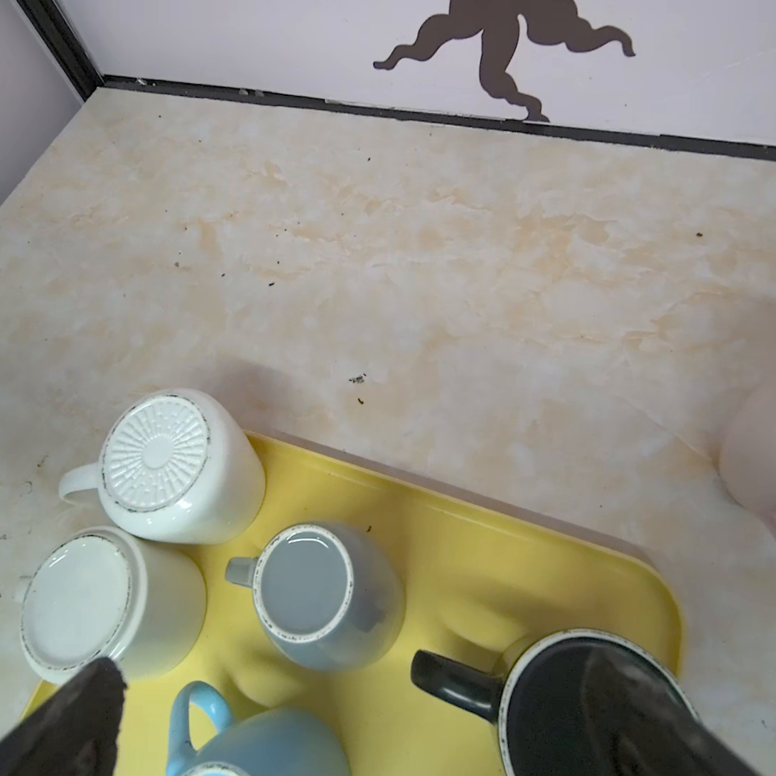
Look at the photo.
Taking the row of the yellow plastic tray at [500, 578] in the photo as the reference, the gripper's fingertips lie below it.
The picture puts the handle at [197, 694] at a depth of 11 inches.
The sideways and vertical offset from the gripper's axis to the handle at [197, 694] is 4 inches to the left and 7 inches down.
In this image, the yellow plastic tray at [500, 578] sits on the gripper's right.
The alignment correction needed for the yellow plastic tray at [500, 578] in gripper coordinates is 4 inches to the right and 6 inches down.
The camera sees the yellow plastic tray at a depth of 12 inches.
